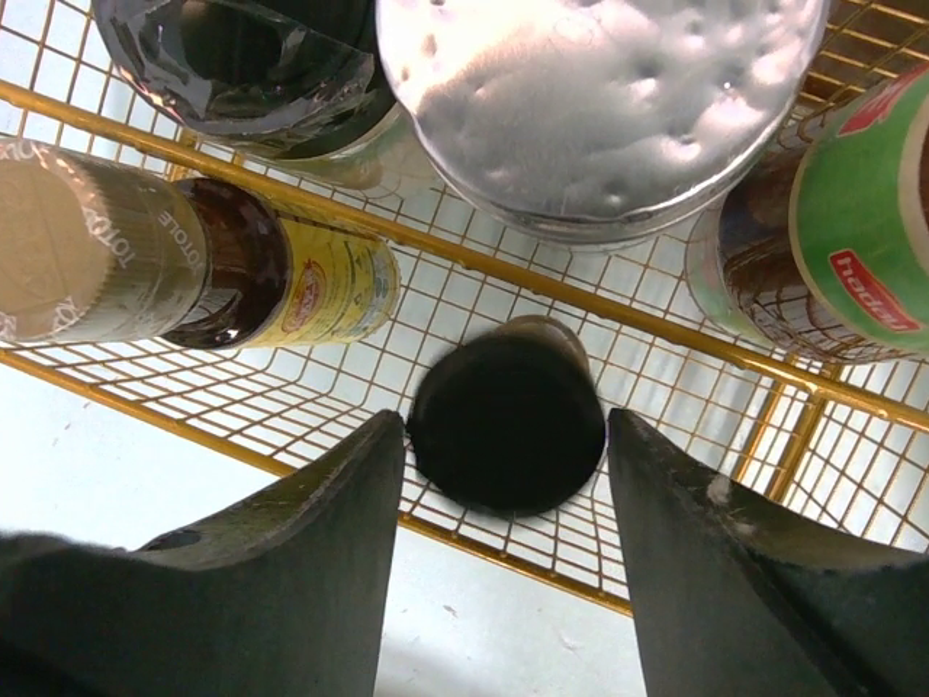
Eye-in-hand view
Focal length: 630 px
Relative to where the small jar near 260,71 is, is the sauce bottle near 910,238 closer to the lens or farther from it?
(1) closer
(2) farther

1

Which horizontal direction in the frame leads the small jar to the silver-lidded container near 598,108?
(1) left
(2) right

2

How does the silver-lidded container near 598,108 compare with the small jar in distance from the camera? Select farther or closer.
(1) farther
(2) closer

2

